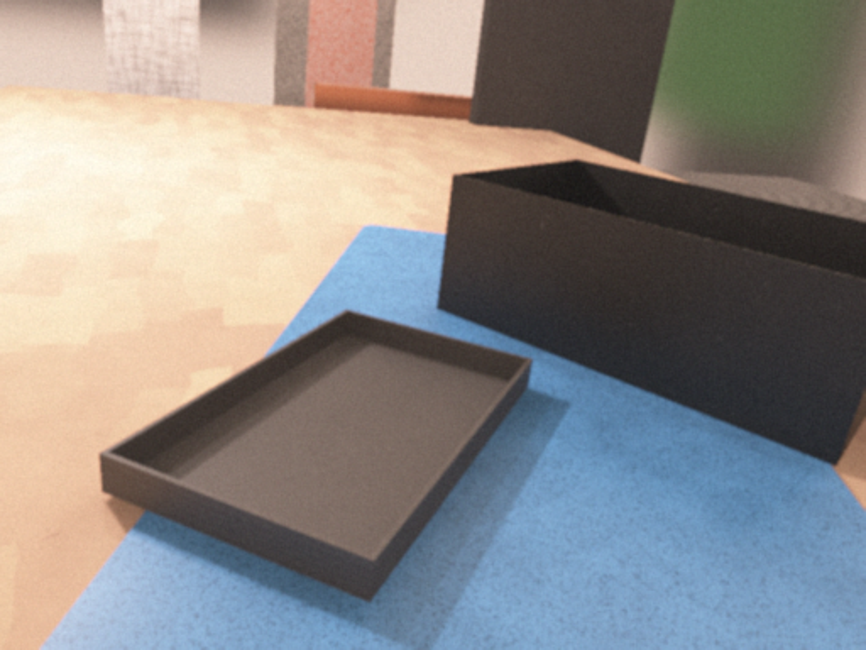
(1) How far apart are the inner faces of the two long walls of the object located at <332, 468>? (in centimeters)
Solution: around 11.8 cm
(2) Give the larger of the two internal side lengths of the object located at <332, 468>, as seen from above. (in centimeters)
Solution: around 19.4 cm
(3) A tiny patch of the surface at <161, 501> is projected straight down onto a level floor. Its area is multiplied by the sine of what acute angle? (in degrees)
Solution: around 0°
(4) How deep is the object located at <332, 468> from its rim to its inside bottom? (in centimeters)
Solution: around 1.6 cm
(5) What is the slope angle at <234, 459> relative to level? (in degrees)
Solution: around 0°
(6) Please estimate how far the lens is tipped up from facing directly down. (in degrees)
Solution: around 68°
